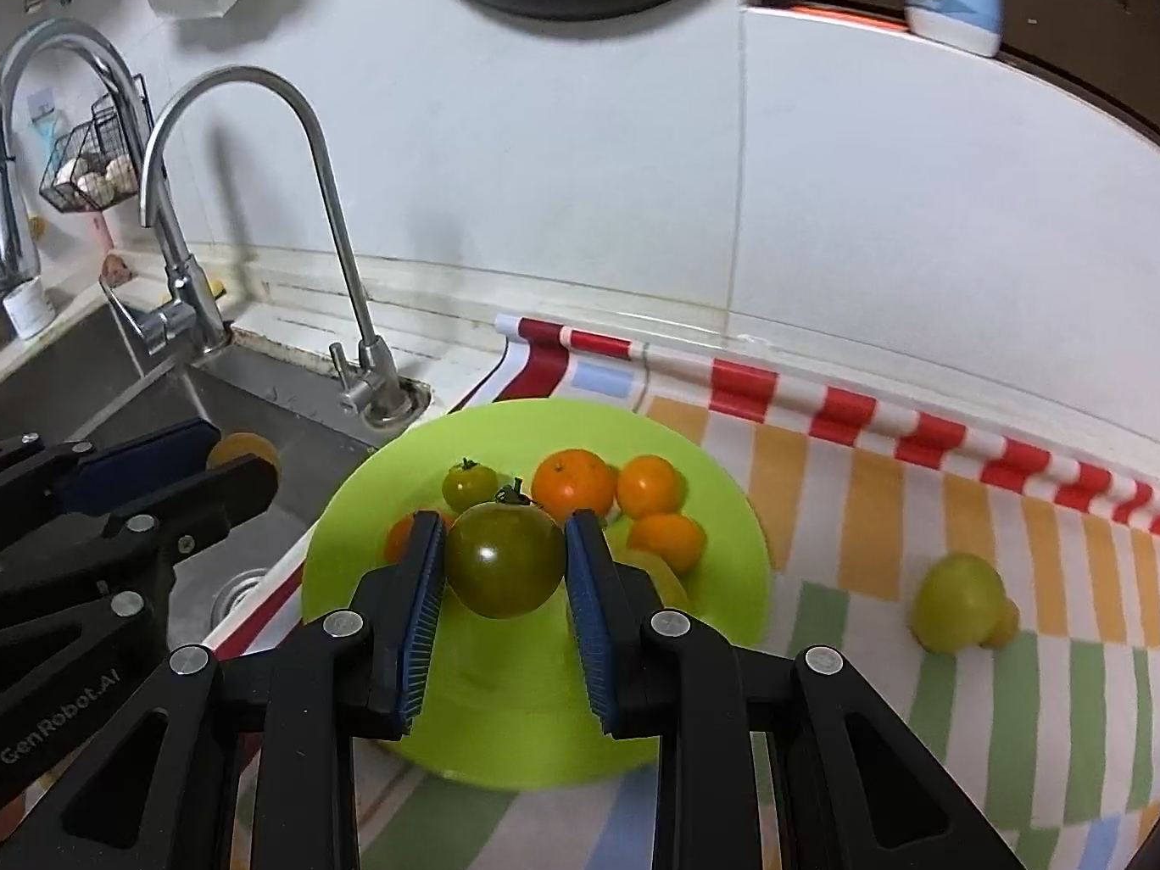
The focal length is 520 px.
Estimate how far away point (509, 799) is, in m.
0.153
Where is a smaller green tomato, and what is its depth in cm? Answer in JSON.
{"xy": [471, 484], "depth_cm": 25.3}
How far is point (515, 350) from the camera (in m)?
0.388
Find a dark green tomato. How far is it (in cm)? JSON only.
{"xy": [504, 553], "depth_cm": 10.6}
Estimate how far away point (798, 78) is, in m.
0.200
